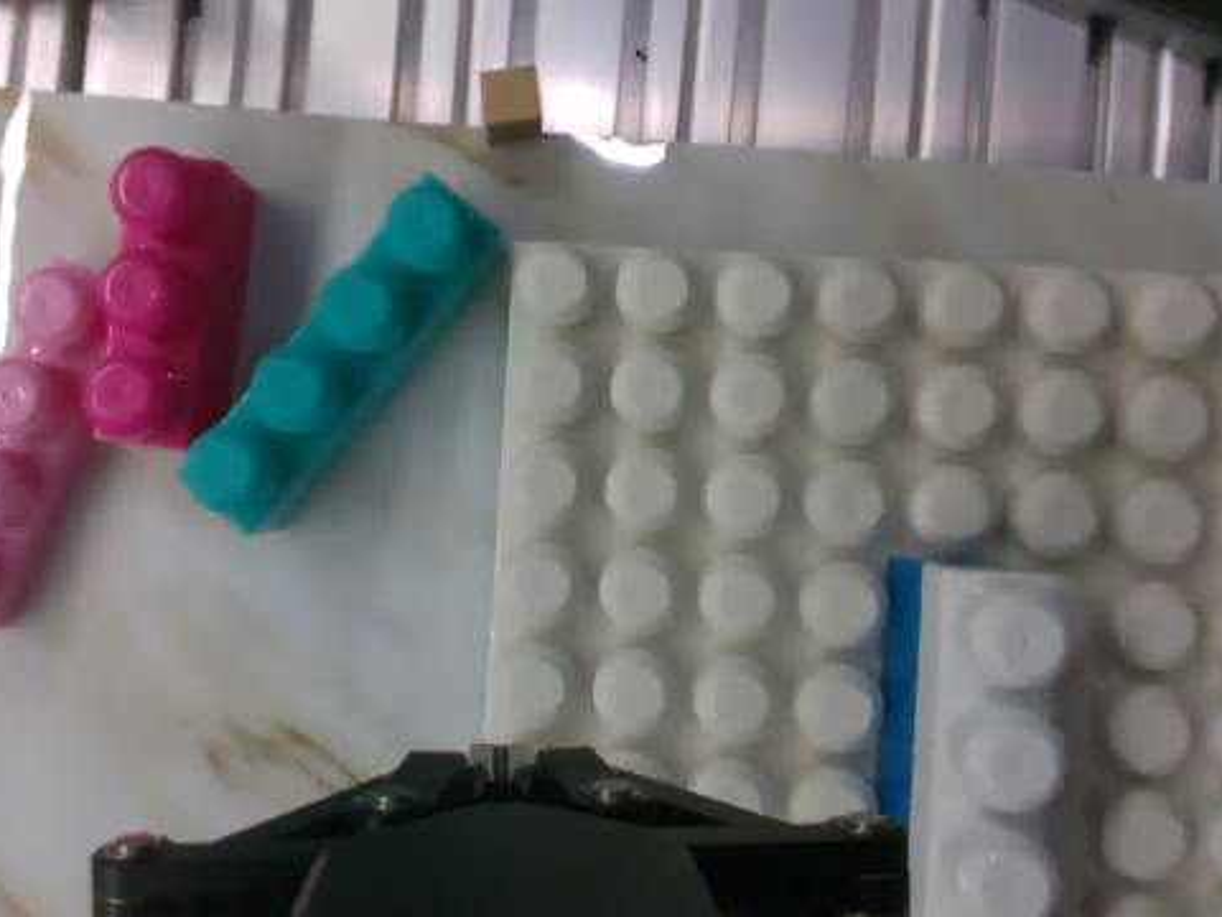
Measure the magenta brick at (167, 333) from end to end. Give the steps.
True size ≈ 8.8 cm
Endpoints: (152, 444), (191, 158)
Size in pixels = √((191 - 152)² + (444 - 158)²) = 289 px
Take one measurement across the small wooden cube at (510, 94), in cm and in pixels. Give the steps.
True size ≈ 2.4 cm
Endpoints: (507, 68), (516, 142)
Size in pixels = √((516 - 507)² + (142 - 68)²) = 75 px
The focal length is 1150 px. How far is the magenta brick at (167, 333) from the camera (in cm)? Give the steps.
Distance = focal length × true size / size in pixels = 1150 × 8.8 / 289 = 35.0 cm
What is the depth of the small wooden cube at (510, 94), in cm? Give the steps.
Distance = focal length × true size / size in pixels = 1150 × 2.4 / 75 = 36.8 cm
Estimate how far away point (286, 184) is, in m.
0.405
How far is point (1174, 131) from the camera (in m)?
0.395
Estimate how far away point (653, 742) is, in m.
0.360
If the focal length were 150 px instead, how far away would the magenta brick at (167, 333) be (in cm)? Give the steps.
Distance = focal length × true size / size in pixels = 150 × 8.8 / 289 = 4.6 cm
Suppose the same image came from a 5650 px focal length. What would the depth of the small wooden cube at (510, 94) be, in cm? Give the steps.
Distance = focal length × true size / size in pixels = 5650 × 2.4 / 75 = 180.8 cm
